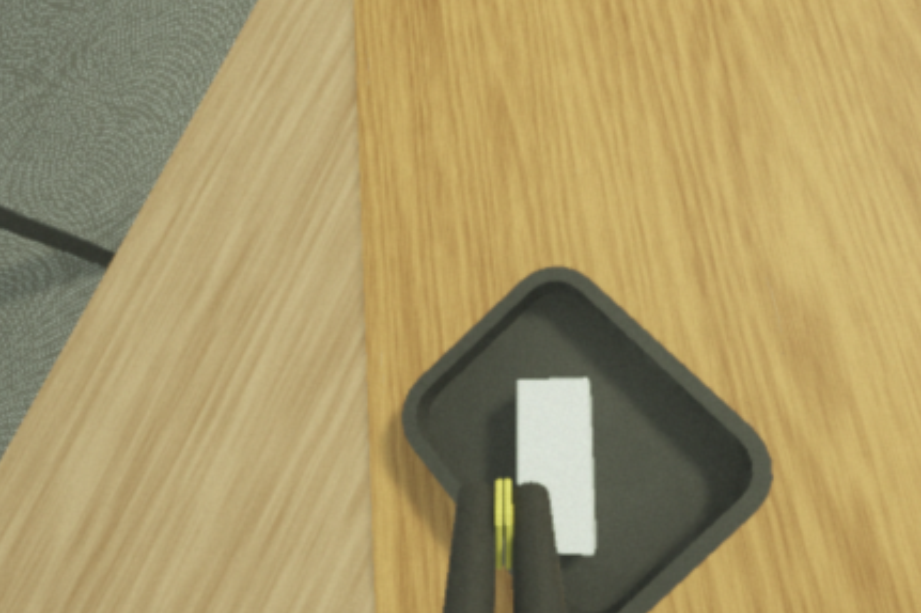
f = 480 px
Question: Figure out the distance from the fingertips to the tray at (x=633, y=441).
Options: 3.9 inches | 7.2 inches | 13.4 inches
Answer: 3.9 inches

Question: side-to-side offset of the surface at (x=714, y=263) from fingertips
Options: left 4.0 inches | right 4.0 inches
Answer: right 4.0 inches

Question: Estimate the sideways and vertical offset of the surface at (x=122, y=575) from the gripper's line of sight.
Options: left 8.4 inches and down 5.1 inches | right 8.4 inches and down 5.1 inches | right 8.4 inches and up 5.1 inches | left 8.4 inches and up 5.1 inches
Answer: left 8.4 inches and down 5.1 inches

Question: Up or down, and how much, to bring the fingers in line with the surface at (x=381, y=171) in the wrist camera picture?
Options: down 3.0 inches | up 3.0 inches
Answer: up 3.0 inches

